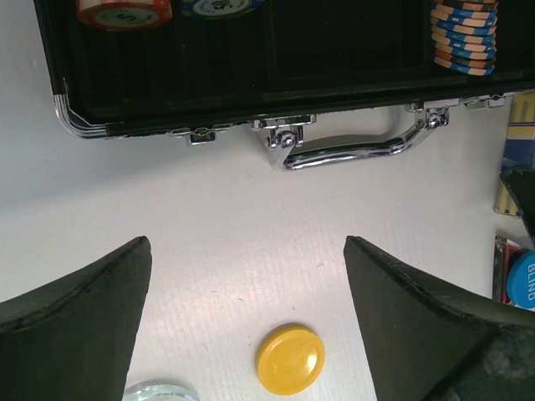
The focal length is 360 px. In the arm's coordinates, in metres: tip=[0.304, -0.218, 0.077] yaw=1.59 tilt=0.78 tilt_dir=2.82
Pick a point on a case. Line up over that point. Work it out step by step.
Case: pixel (194, 77)
Spot straight below the gripper: (213, 214)
Gap right in the image ≈ -0.014 m
Gap up in the image ≈ 0.073 m
Image right, in the arm's axes = (cos(yaw), sin(yaw)) = (cos(1.59), sin(1.59)) = (-0.019, 1.000)
Image up, in the arm's axes = (-sin(yaw), cos(yaw)) = (-1.000, -0.019)
Move = gap right × image right + gap up × image up = -0.014 × (-0.019, 1.000) + 0.073 × (-1.000, -0.019) = (-0.073, -0.015) m
Goal = tip + move = (0.304, -0.218) + (-0.073, -0.015) = (0.231, -0.233) m
Length of the move = √((-0.073)² + (-0.015)²) = 0.075 m
Lined up before moving (within 0.02 m)? 0.075 ≥ 0.02, so no
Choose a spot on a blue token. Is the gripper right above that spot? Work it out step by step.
Blue token: pixel (532, 281)
Spot straight below the gripper: (213, 214)
Gap right in the image ≈ 0.260 m
Gap up in the image ≈ -0.070 m
Image right, in the arm's axes = (cos(yaw), sin(yaw)) = (cos(1.59), sin(1.59)) = (-0.019, 1.000)
Image up, in the arm's axes = (-sin(yaw), cos(yaw)) = (-1.000, -0.019)
Move = gap right × image right + gap up × image up = 0.260 × (-0.019, 1.000) + (-0.070) × (-1.000, -0.019) = (0.065, 0.261) m
Goal = tip + move = (0.304, -0.218) + (0.065, 0.261) = (0.369, 0.043) m
Length of the move = √(0.065² + 0.261²) = 0.269 m
Lined up (within 0.02 m)? 0.269 ≥ 0.02, so no
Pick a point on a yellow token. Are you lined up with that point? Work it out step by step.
Yellow token: pixel (290, 355)
Spot straight below the gripper: (213, 214)
Gap right in the image ≈ 0.051 m
Gap up in the image ≈ -0.101 m
Image right, in the arm's axes = (cos(yaw), sin(yaw)) = (cos(1.59), sin(1.59)) = (-0.019, 1.000)
Image up, in the arm's axes = (-sin(yaw), cos(yaw)) = (-1.000, -0.019)
Move = gap right × image right + gap up × image up = 0.051 × (-0.019, 1.000) + (-0.101) × (-1.000, -0.019) = (0.100, 0.053) m
Goal = tip + move = (0.304, -0.218) + (0.100, 0.053) = (0.404, -0.165) m
Length of the move = √(0.100² + 0.053²) = 0.113 m
Lined up (within 0.02 m)? 0.113 ≥ 0.02, so no
